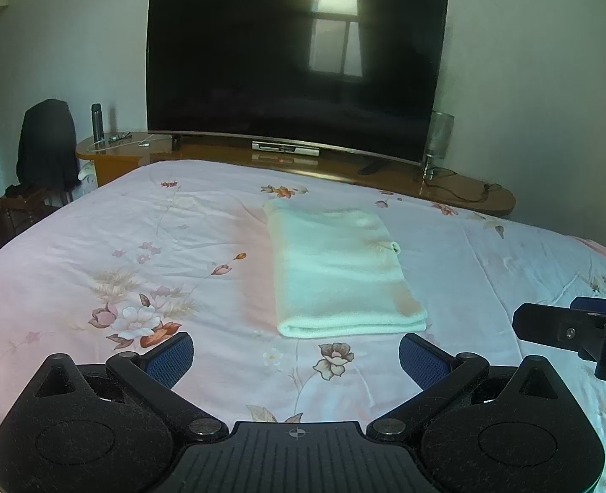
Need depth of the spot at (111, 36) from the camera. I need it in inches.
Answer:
Its depth is about 50.2 in.
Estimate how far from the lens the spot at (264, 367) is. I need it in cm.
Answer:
I'd estimate 28.0 cm.
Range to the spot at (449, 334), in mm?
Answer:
341 mm, roughly.
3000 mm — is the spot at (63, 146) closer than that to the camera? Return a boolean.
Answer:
True
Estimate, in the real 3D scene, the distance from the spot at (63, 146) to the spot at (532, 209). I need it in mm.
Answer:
roughly 2821 mm
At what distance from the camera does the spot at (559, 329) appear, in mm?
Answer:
It's roughly 100 mm from the lens.
